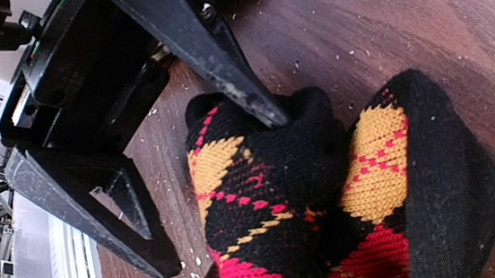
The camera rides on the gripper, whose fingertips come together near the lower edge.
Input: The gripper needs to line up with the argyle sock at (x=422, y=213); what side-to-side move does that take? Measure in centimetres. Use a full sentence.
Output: The left-right offset of the argyle sock at (x=422, y=213) with respect to the end effector is 3.4 centimeters to the right.
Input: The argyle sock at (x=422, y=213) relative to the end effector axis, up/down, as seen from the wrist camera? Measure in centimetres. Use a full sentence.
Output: The gripper's vertical error to the argyle sock at (x=422, y=213), expressed in its own frame, is 4.2 centimeters up.
